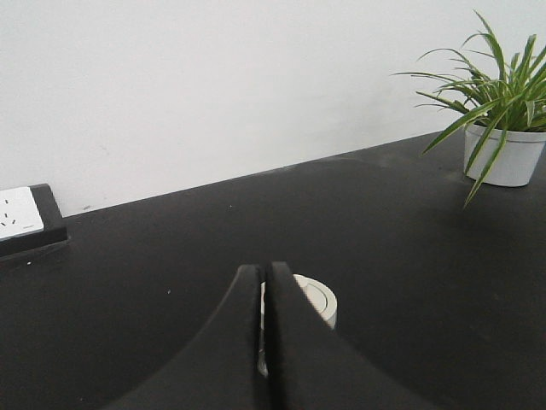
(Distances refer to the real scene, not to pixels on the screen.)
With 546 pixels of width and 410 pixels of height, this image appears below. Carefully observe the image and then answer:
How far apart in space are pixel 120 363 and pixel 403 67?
1103mm

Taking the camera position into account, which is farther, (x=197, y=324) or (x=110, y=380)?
(x=197, y=324)

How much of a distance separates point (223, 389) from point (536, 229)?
2.828ft

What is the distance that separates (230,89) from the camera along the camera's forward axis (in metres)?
0.890

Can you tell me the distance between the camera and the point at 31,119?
0.682 m

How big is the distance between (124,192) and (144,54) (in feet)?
0.861

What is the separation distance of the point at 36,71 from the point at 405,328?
0.649 meters

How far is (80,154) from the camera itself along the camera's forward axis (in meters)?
0.747

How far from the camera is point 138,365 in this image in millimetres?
440

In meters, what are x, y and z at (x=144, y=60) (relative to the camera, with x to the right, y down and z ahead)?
(-0.211, -0.231, 0.757)

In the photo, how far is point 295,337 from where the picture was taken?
7.9 centimetres

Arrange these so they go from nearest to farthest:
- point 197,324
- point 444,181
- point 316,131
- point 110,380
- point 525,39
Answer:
point 110,380 → point 197,324 → point 444,181 → point 316,131 → point 525,39

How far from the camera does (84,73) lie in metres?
0.705

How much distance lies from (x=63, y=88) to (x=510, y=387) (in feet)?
2.404

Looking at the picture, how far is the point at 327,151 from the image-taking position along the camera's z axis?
115.9 cm

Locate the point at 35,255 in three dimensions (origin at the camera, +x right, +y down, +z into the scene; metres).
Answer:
(-0.340, 0.100, 0.637)

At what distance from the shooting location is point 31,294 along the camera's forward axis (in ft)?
1.801

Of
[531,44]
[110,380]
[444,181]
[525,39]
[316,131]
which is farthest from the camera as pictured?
[525,39]

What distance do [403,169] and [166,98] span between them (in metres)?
0.611

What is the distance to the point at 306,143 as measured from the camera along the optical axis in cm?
109.8

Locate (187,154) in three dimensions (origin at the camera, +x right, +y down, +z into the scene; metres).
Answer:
(-0.157, -0.072, 0.878)

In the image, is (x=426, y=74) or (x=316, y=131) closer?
(x=316, y=131)
